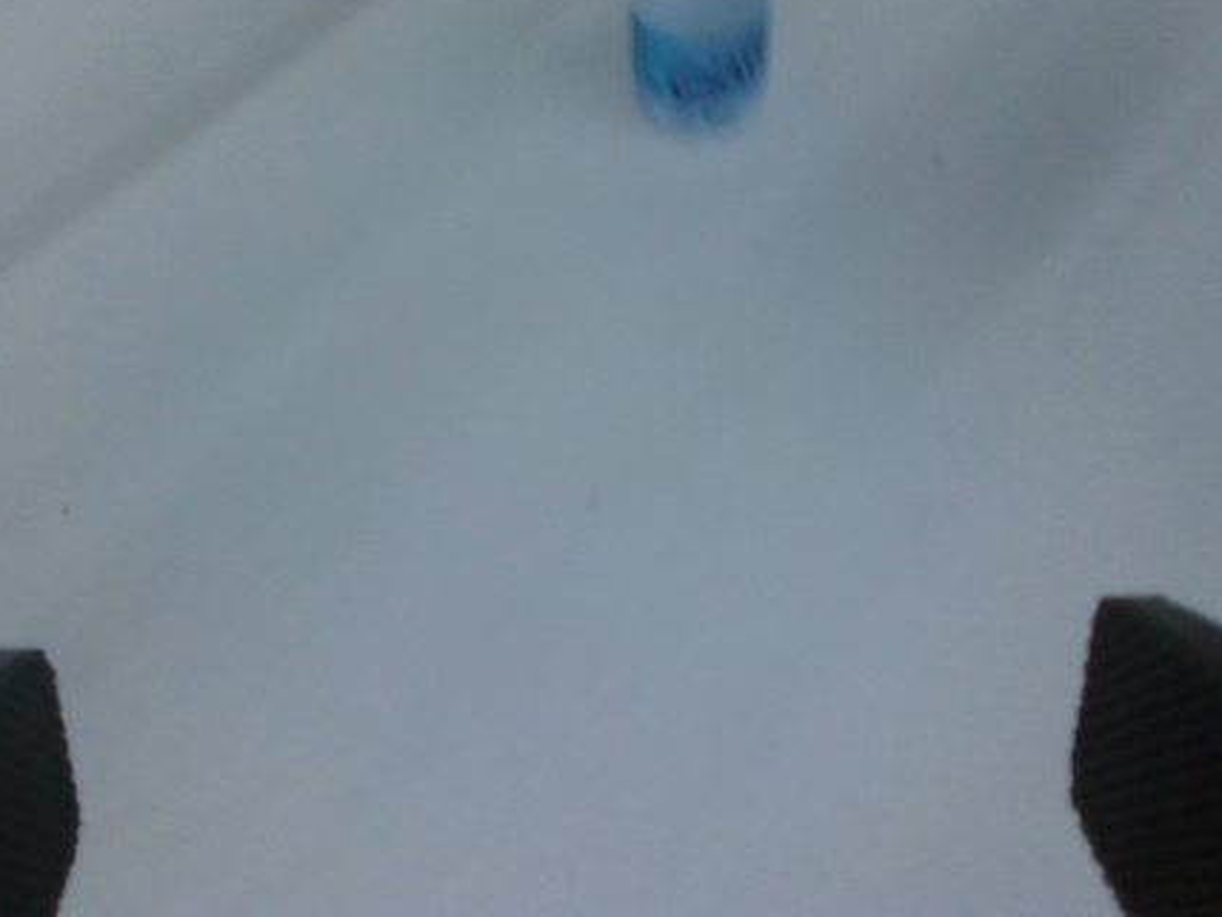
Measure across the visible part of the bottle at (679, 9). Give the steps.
Physical size ≈ 5.9 cm
Endpoints: (632, 9), (766, 9)
Size in the image = 766 − 632 = 134 px
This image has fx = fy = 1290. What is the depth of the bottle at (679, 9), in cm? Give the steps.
Distance = focal length × physical size / size in the image = 1290 × 5.9 / 134 = 56.8 cm
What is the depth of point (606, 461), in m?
0.514
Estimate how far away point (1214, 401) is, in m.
0.498
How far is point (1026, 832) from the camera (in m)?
0.419
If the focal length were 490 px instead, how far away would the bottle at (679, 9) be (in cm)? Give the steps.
Distance = focal length × physical size / size in the image = 490 × 5.9 / 134 = 21.6 cm
